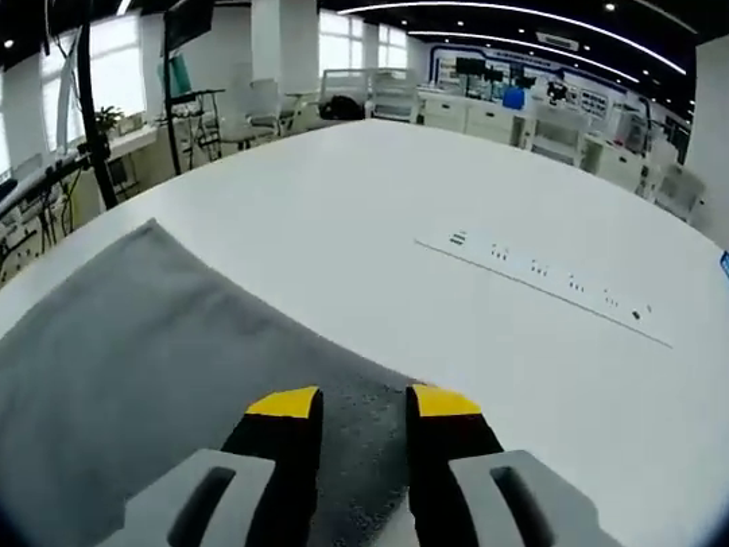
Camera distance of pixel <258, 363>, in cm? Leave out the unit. 15
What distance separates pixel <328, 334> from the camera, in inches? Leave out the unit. 7
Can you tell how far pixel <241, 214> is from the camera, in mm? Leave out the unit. 300
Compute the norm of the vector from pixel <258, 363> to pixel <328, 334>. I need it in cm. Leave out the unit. 5
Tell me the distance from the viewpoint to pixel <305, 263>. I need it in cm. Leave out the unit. 23
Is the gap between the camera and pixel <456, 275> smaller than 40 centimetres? Yes
